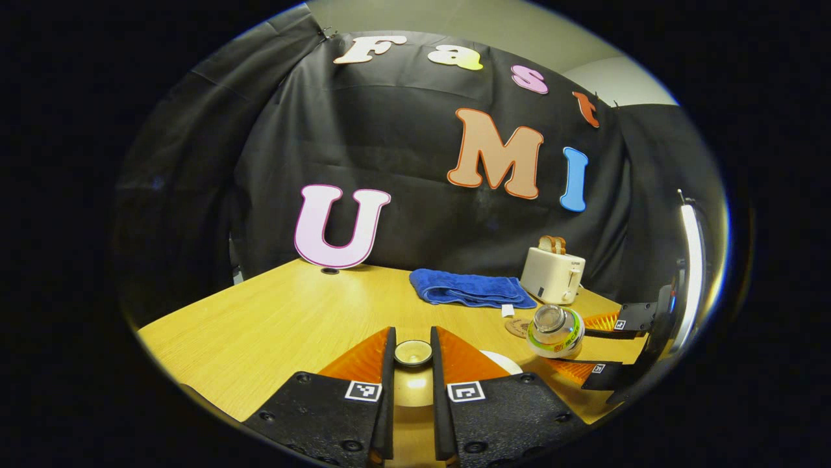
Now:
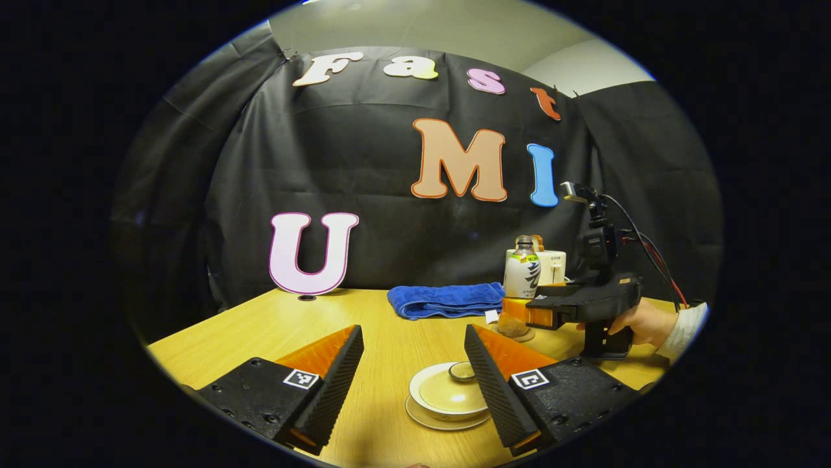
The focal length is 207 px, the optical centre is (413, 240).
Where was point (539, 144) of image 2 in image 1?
[575, 148]
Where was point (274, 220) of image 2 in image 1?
[305, 190]
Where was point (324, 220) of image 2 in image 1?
[356, 195]
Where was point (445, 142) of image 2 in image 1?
[485, 133]
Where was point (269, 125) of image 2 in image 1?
[308, 98]
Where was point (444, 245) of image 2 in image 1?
[470, 234]
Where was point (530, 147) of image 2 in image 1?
[566, 150]
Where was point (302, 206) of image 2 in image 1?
[334, 179]
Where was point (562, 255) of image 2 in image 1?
[582, 261]
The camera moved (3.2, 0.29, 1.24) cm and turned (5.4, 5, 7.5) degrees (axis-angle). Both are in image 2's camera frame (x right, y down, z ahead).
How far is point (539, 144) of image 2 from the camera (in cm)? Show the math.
Match in image 1: (575, 148)
Lens distortion: too large to triangulate
Depth ≈ 68.8 cm
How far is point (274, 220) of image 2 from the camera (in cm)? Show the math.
Match in image 1: (305, 190)
Lens distortion: too large to triangulate
Depth ≈ 60.2 cm
